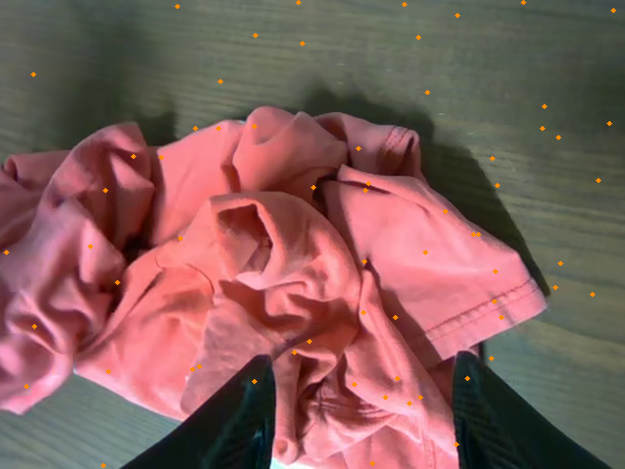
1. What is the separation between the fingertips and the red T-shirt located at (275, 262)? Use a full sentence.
The red T-shirt located at (275, 262) sits 4.8 inches from the gripper's fingertips.
